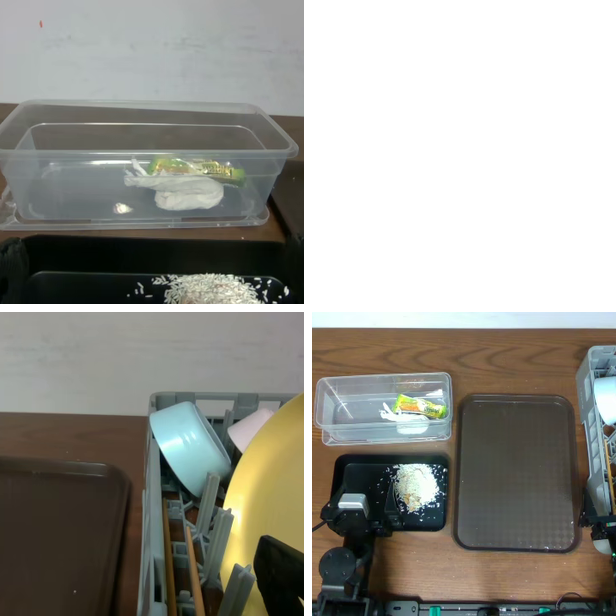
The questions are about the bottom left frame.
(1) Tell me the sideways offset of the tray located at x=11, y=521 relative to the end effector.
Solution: 123 mm to the left.
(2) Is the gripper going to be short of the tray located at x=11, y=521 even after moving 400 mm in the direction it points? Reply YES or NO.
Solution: NO.
